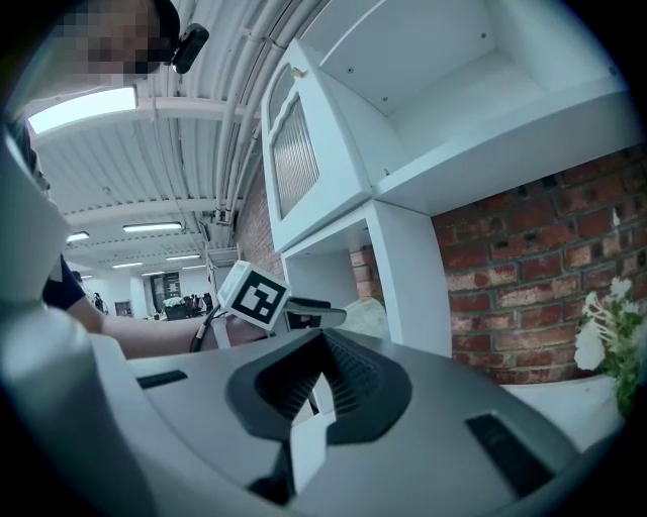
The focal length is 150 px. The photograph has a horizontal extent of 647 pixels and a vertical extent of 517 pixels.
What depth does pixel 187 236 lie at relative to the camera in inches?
120.69

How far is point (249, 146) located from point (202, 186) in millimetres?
1493

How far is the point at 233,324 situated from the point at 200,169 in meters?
2.639

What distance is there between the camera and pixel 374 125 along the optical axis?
22.8cm

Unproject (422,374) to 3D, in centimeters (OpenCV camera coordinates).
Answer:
(4.0, 4.8, 4.6)

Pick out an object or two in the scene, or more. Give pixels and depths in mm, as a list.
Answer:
- pack (368, 315): 289 mm

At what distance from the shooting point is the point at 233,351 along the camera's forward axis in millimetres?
63

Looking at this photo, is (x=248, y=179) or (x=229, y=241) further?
(x=229, y=241)

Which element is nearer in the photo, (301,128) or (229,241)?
(301,128)

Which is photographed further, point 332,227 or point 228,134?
point 228,134

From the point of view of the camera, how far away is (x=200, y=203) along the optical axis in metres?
2.329

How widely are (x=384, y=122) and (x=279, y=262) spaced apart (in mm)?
1163

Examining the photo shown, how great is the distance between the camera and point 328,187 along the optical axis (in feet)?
0.618

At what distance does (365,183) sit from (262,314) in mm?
175

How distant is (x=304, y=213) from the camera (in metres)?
0.245

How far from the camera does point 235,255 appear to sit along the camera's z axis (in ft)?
9.413

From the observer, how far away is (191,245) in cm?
331.0

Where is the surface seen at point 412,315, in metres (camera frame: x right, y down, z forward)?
(0.105, 0.071, 0.159)
